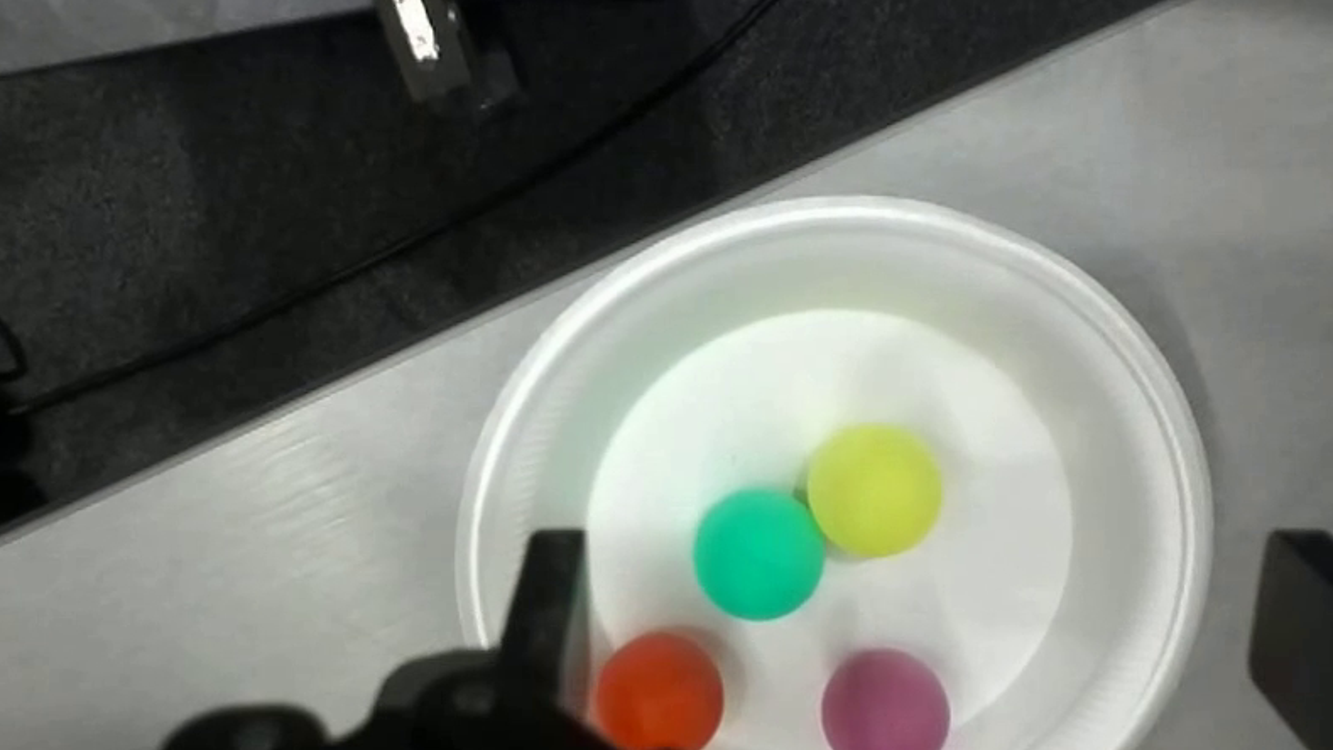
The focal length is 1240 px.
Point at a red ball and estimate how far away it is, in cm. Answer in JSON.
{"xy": [659, 684], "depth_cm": 37.4}
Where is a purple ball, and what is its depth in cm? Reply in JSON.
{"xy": [884, 701], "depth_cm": 37.0}
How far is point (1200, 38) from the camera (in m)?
0.35
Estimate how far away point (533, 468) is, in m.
0.37
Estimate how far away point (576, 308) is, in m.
0.34
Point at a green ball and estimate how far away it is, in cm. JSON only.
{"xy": [757, 541], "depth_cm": 36.3}
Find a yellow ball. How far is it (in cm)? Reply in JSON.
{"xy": [869, 473], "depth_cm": 35.8}
